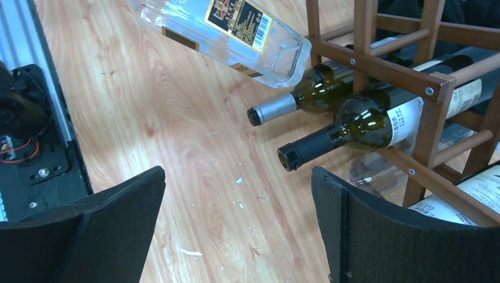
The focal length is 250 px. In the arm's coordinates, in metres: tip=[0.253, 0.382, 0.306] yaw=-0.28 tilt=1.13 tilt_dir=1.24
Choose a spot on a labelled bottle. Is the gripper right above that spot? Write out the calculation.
Labelled bottle: pixel (228, 29)
Spot straight below the gripper: (226, 195)
Offset right in the image ≈ -0.007 m
Offset up in the image ≈ 0.154 m
Image right, in the arm's axes = (cos(yaw), sin(yaw)) = (cos(-0.28), sin(-0.28)) = (0.961, -0.276)
Image up, in the arm's axes = (-sin(yaw), cos(yaw)) = (0.276, 0.961)
Move = offset right * image right + offset up * image up = -0.007 * (0.961, -0.276) + 0.154 * (0.276, 0.961) = (0.036, 0.150) m
Target = tip + move = (0.253, 0.382) + (0.036, 0.150) = (0.289, 0.532) m
Distance to move = sqrt(0.036^2 + 0.150^2) = 0.154 m
Lined up (within 0.02 m)? 0.154 >= 0.02, so no
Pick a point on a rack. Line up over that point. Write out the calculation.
Rack: pixel (434, 176)
Spot straight below the gripper: (226, 195)
Offset right in the image ≈ 0.216 m
Offset up in the image ≈ 0.013 m
Image right, in the arm's axes = (cos(yaw), sin(yaw)) = (cos(-0.28), sin(-0.28)) = (0.961, -0.276)
Image up, in the arm's axes = (-sin(yaw), cos(yaw)) = (0.276, 0.961)
Move = offset right * image right + offset up * image up = 0.216 * (0.961, -0.276) + 0.013 * (0.276, 0.961) = (0.211, -0.047) m
Target = tip + move = (0.253, 0.382) + (0.211, -0.047) = (0.464, 0.335) m
Distance to move = sqrt(0.211^2 + (-0.047)^2) = 0.216 m
Lined up before the move (within 0.02 m)? 0.216 >= 0.02, so no
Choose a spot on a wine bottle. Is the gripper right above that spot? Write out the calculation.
Wine bottle: pixel (377, 116)
Spot straight below the gripper: (226, 195)
Offset right in the image ≈ 0.156 m
Offset up in the image ≈ 0.076 m
Image right, in the arm's axes = (cos(yaw), sin(yaw)) = (cos(-0.28), sin(-0.28)) = (0.961, -0.276)
Image up, in the arm's axes = (-sin(yaw), cos(yaw)) = (0.276, 0.961)
Move = offset right * image right + offset up * image up = 0.156 * (0.961, -0.276) + 0.076 * (0.276, 0.961) = (0.171, 0.030) m
Target = tip + move = (0.253, 0.382) + (0.171, 0.030) = (0.424, 0.412) m
Distance to move = sqrt(0.171^2 + 0.030^2) = 0.174 m
Lined up (within 0.02 m)? 0.174 >= 0.02, so no
